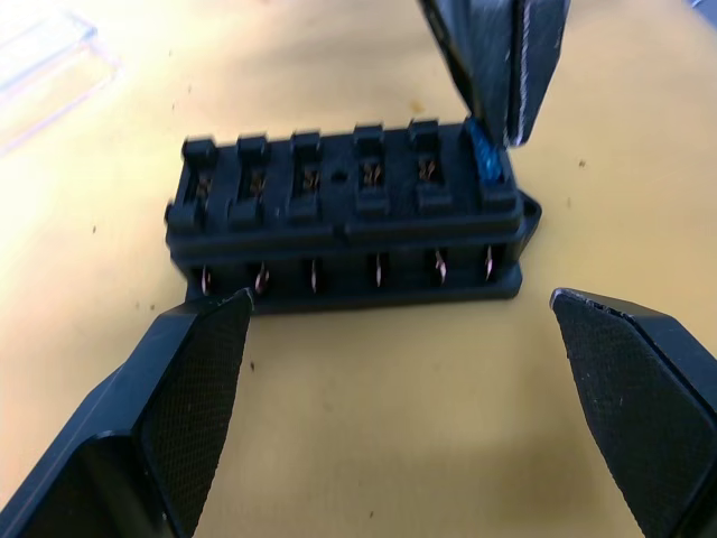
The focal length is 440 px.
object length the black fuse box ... 4 inches
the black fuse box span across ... 2 inches
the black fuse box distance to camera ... 4 inches
